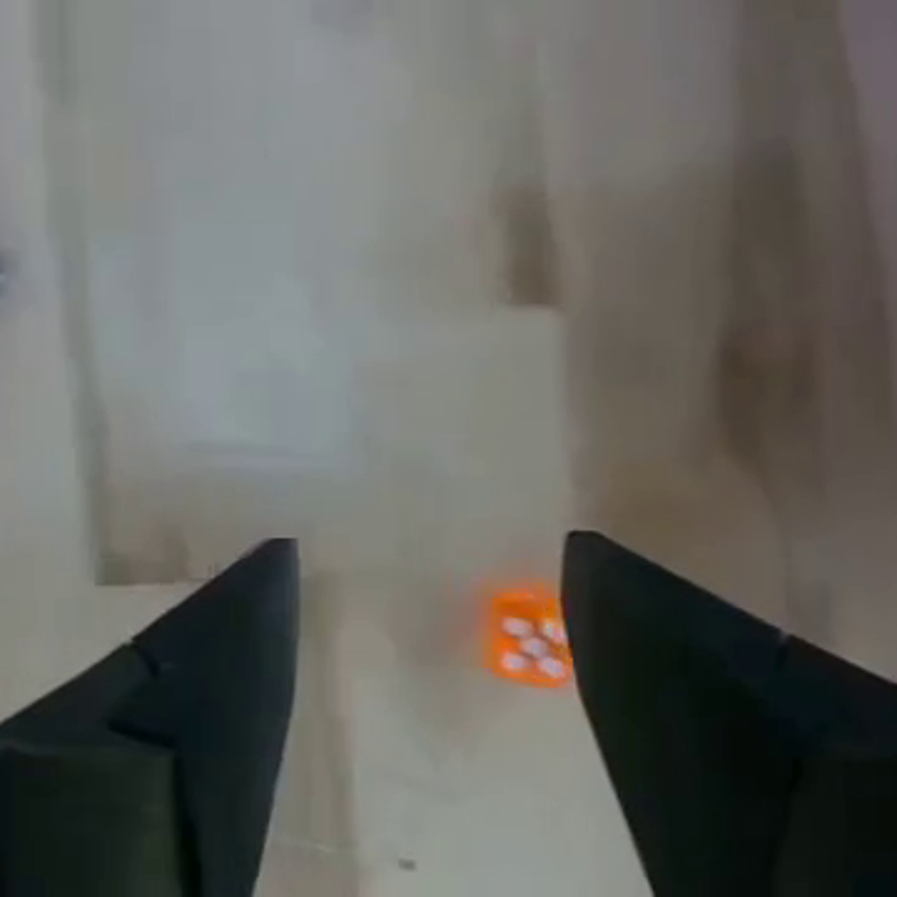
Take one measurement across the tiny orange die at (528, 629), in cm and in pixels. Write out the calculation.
True size ≈ 1.7 cm
Edges: (528, 584), (528, 683)
Size in pixels = 683 - 584 = 99 px
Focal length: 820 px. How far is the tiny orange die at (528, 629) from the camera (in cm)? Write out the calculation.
Distance = focal length · true size / size in pixels = 820 · 1.7 / 99 = 14.1 cm
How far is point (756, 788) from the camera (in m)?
0.06
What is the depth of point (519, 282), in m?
0.14
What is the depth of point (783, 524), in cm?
14.3
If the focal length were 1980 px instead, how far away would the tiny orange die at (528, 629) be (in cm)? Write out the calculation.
Distance = focal length · true size / size in pixels = 1980 · 1.7 / 99 = 34.0 cm
